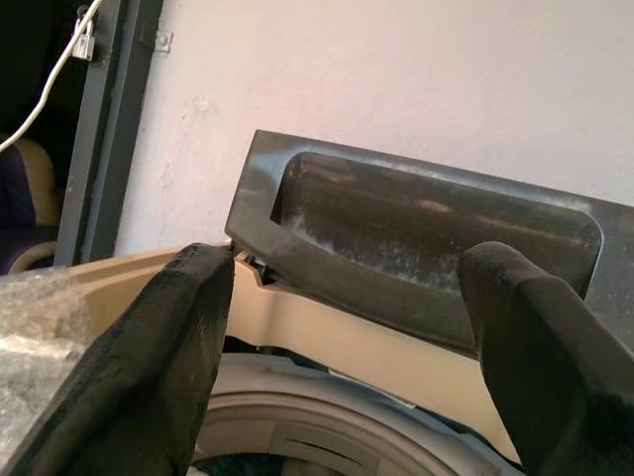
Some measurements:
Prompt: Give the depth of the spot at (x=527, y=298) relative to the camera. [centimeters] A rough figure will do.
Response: 7cm

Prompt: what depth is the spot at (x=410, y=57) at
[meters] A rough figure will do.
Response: 0.54m

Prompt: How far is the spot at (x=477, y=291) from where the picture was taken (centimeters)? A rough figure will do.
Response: 9cm

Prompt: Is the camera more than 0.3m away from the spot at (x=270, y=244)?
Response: yes

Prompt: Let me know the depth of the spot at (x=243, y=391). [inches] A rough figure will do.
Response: 18in

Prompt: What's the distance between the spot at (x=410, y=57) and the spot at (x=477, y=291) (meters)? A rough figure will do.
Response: 0.52m

